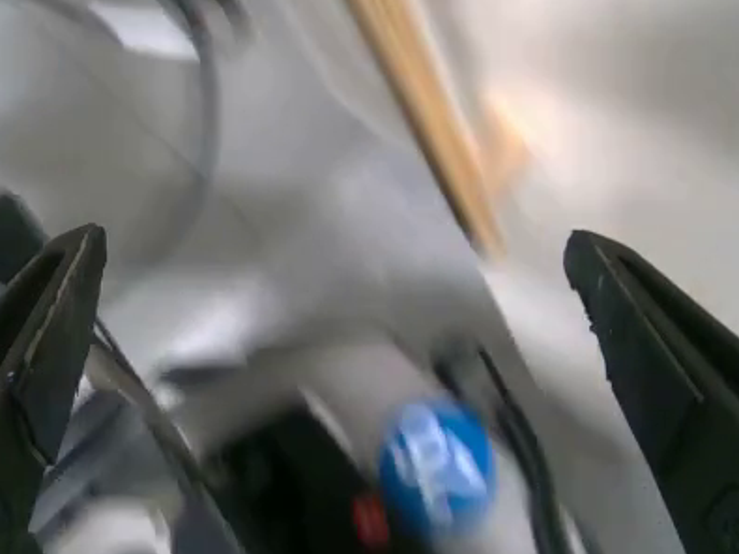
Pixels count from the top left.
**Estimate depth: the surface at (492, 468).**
About 58.8 centimeters.

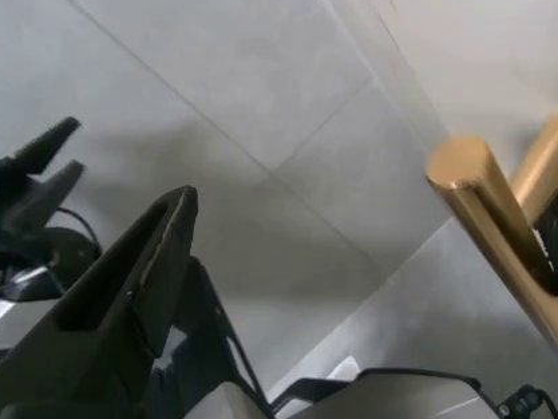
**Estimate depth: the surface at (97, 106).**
About 56.3 centimeters.

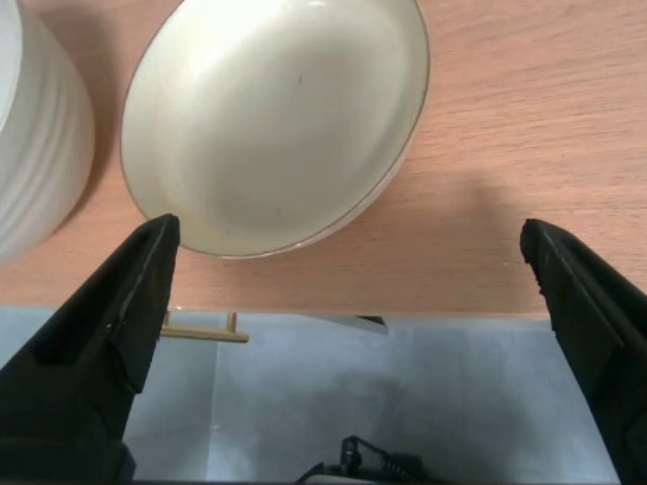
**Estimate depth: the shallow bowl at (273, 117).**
About 21.3 centimeters.

